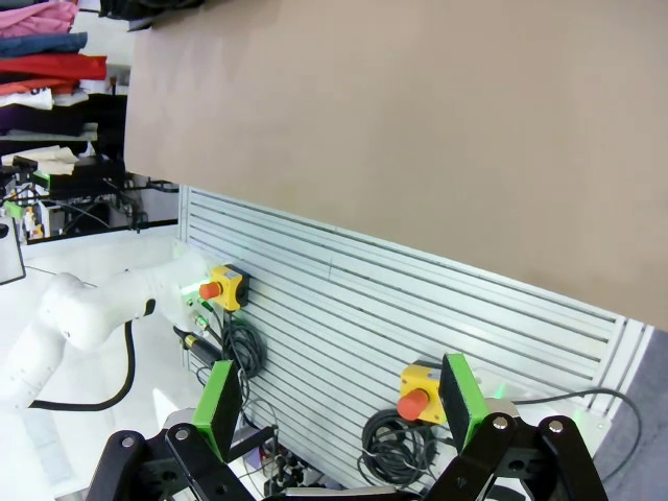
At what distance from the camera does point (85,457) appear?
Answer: 1003 millimetres.
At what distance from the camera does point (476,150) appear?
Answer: 361 millimetres.
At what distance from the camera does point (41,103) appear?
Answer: 1279 millimetres.
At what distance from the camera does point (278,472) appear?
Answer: 795 millimetres.
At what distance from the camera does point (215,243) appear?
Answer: 890 millimetres.
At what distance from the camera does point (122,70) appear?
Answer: 2133 millimetres.
